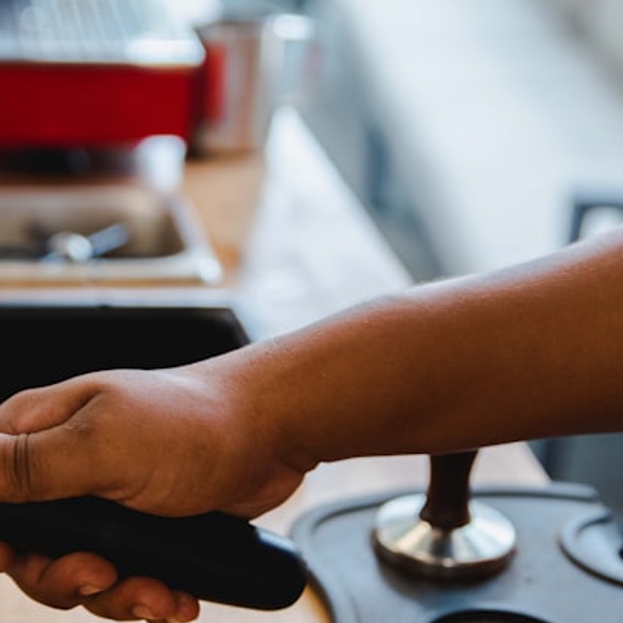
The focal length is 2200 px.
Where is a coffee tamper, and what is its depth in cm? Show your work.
Location: (445, 526)
Opposite edges: (375, 518), (515, 535)
Size in the image = sqrt((515 - 375)**2 + (535 - 518)**2) = 141 px
Real size ~ 5.8 cm
Distance = focal length * real size / size in the image = 2200 * 5.8 / 141 = 90.5 cm
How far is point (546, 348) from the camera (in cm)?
82.3
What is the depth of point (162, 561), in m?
0.770
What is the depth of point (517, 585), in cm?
89.9
